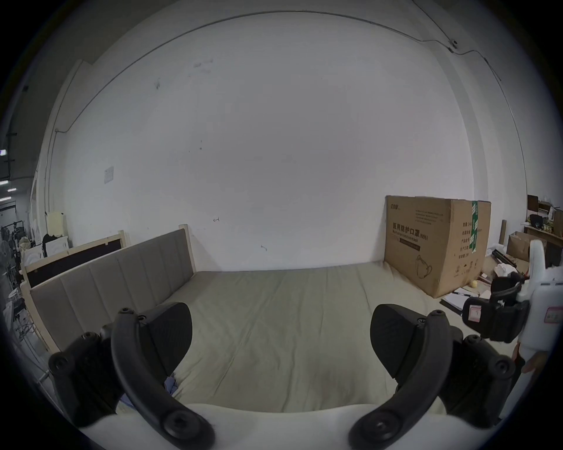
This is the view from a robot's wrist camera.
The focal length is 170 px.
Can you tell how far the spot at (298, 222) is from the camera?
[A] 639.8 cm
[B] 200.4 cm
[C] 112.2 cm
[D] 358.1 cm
[C]
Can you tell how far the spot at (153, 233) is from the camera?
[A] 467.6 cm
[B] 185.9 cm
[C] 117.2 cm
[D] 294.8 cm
[C]
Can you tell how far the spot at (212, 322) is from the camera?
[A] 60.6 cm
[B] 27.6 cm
[A]
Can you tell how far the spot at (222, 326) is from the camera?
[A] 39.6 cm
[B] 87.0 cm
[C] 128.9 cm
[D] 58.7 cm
[D]
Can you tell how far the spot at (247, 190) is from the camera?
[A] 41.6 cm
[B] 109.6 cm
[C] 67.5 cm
[B]
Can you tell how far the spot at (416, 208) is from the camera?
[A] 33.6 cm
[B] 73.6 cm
[B]
